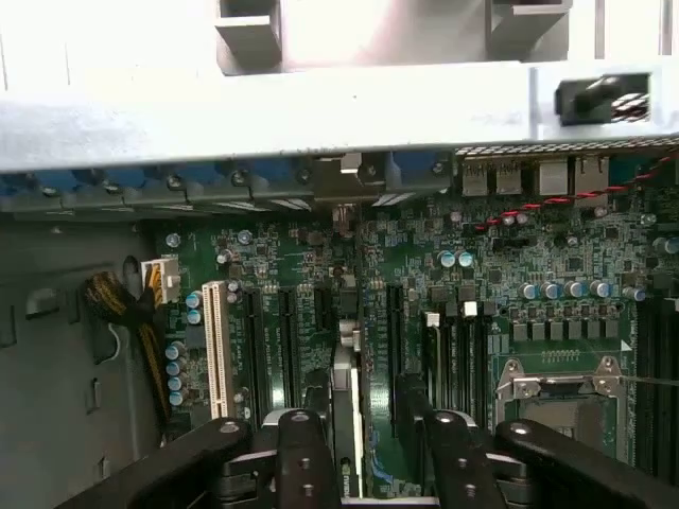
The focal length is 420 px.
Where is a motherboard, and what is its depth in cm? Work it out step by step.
Pixel: (486, 288)
Edge pixels: (168, 368), (645, 299)
Apparent span = √((645 - 168)² + (368 - 299)²) = 482 px
Real span ≈ 27.6 cm
Distance from the camera = focal length · real span / apparent span = 420 · 27.6 / 482 = 24.0 cm
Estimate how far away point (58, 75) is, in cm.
25.0
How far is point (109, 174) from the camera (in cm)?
11.8
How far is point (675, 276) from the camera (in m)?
0.238
